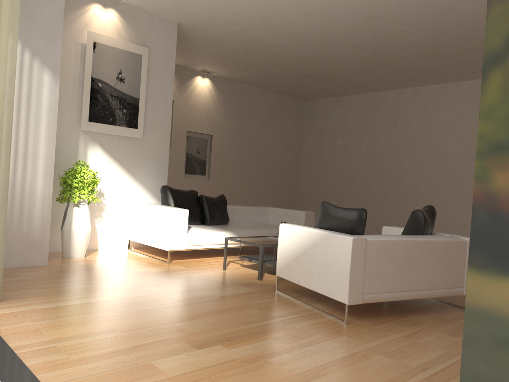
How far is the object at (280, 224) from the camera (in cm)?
583.6
